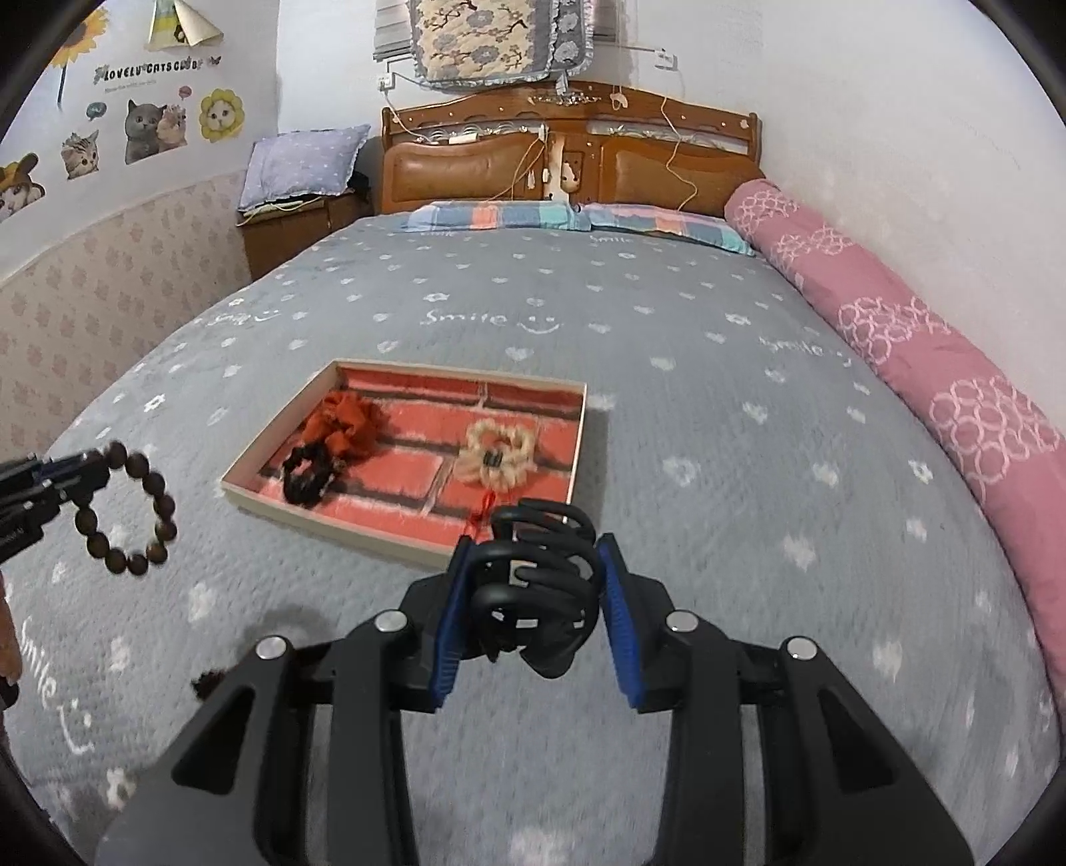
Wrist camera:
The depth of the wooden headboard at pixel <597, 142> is 145.0cm.
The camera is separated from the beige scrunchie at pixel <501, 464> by 37.2cm.
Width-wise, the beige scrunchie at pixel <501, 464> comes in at 7.0cm.
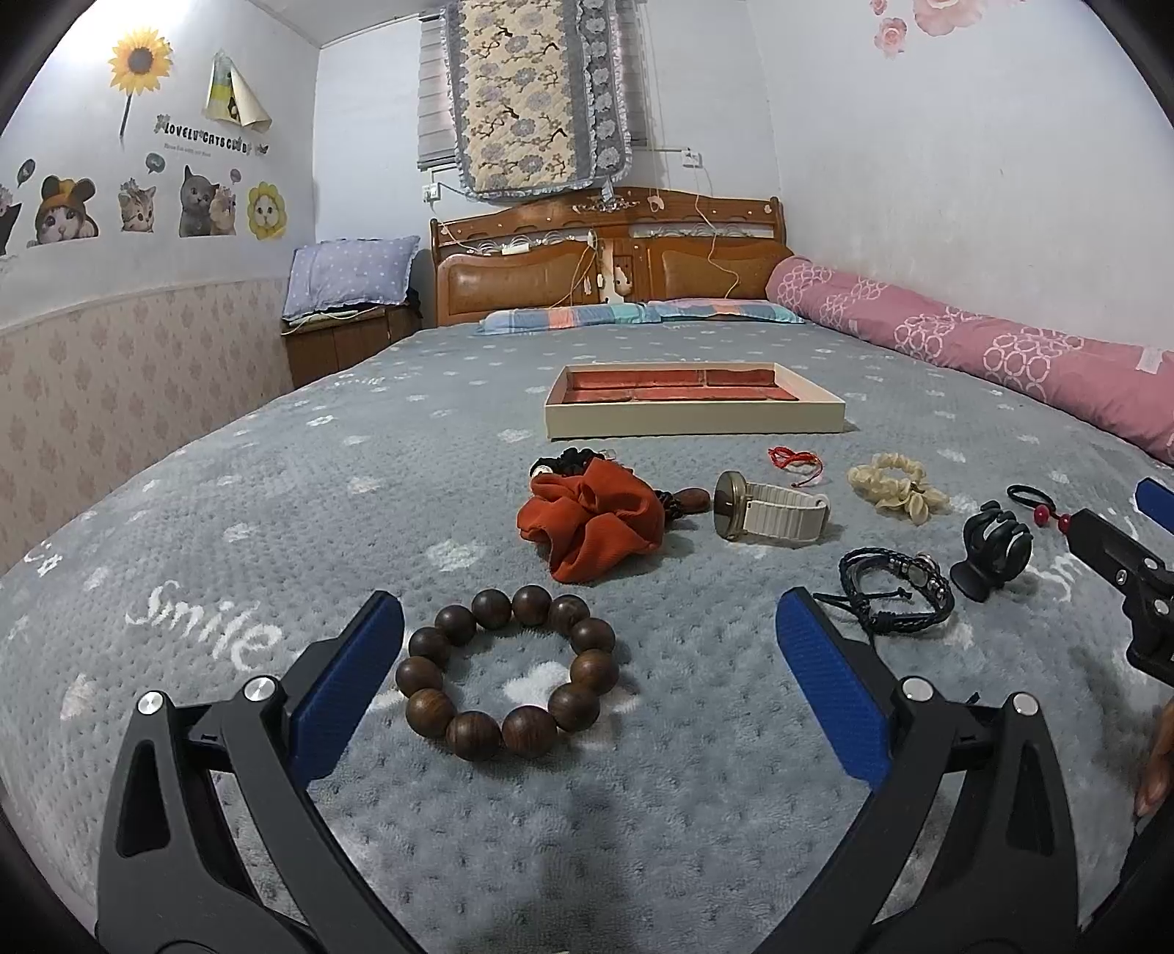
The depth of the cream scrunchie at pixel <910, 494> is 27.1cm.
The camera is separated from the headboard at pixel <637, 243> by 198.4cm.
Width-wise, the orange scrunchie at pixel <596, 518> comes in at 7.3cm.
